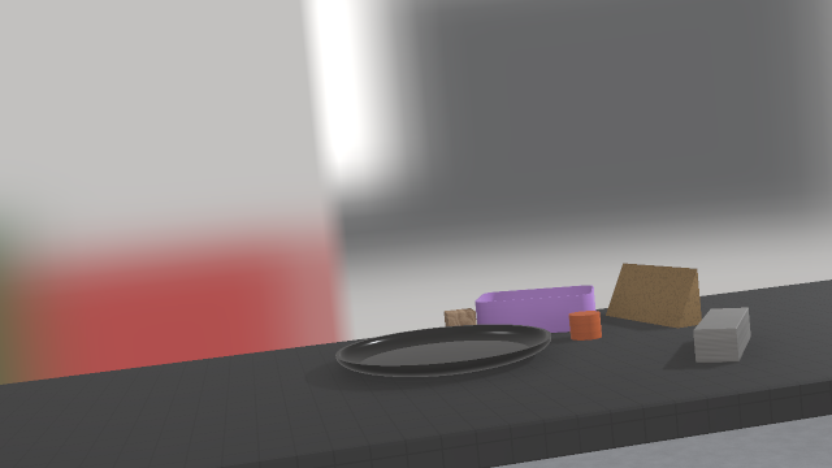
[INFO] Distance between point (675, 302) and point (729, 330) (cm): 22.5 centimeters
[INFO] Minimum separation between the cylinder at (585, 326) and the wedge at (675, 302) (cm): 8.0 centimeters
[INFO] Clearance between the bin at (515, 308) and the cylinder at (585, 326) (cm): 2.9 centimeters
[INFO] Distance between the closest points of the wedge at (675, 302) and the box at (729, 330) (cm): 8.0 centimeters
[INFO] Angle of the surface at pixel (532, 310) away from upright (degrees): 0°
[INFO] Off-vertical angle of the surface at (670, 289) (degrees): 27°
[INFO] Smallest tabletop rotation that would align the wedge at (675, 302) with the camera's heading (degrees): 20°
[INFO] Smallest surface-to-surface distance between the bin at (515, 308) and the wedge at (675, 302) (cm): 2.1 centimeters
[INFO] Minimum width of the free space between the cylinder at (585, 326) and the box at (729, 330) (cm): 12.2 centimeters
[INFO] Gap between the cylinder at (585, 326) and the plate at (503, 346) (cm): 4.0 centimeters
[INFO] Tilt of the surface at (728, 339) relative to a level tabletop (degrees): 90°
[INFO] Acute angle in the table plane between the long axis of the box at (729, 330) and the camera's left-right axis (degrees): 66°
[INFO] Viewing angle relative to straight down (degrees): 87°
